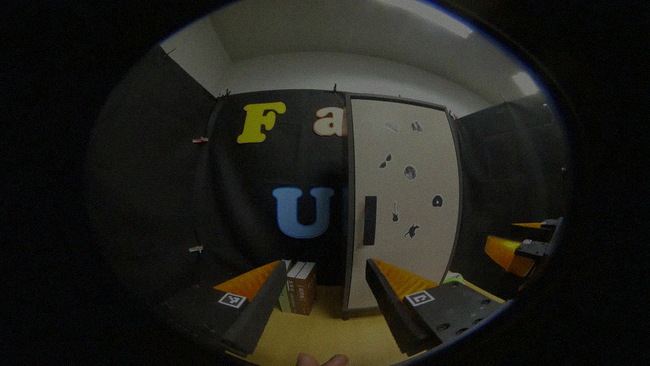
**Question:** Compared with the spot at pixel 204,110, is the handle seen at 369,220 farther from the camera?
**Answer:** no

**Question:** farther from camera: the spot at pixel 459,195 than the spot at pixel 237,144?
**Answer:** no

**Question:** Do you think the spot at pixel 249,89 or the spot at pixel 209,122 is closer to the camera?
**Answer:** the spot at pixel 209,122

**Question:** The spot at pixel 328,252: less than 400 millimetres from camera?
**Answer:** no

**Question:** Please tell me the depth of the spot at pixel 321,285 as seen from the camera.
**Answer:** 808 millimetres

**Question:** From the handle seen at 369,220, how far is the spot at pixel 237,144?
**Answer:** 835 millimetres

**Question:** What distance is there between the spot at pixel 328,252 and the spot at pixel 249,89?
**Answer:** 1336 millimetres

